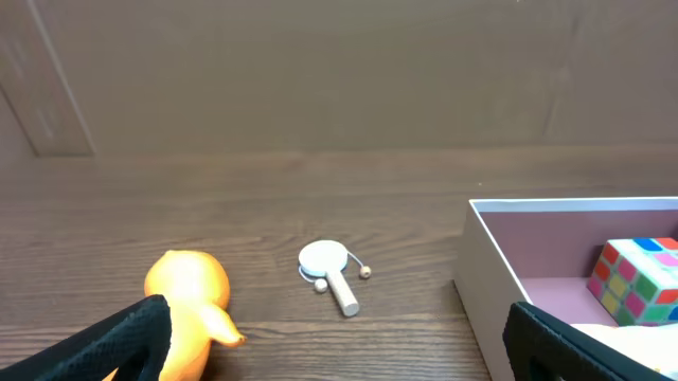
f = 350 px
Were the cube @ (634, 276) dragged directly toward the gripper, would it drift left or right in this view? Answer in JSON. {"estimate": "left"}
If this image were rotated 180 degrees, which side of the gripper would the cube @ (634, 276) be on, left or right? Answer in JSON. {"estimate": "left"}
